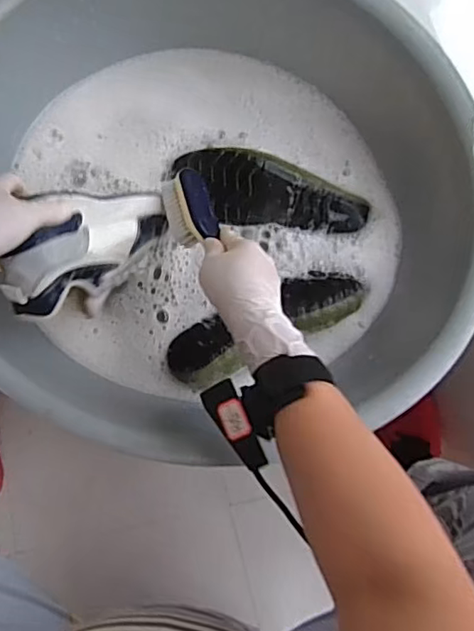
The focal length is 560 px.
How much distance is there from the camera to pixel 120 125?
0.65 metres

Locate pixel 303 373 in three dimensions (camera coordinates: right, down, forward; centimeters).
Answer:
(4.2, 3.7, 41.7)

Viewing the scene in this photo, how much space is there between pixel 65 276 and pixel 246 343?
167 millimetres

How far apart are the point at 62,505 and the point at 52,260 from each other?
1.444 feet

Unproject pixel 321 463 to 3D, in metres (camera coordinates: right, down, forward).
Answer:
(0.049, 0.091, 0.388)

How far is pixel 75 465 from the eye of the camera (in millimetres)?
771

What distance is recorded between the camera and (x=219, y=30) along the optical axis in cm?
64.5

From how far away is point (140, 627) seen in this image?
1.376 feet

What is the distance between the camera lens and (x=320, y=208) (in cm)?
65.4

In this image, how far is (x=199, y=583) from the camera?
76.7cm

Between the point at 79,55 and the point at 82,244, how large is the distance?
0.933ft

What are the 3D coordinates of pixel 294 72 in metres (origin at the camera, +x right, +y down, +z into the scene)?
(0.064, -0.303, 0.678)

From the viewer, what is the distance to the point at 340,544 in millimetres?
371

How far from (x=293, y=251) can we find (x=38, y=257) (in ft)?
1.01

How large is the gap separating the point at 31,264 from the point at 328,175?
0.38 metres

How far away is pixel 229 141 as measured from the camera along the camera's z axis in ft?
2.19

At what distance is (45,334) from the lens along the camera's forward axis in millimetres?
597
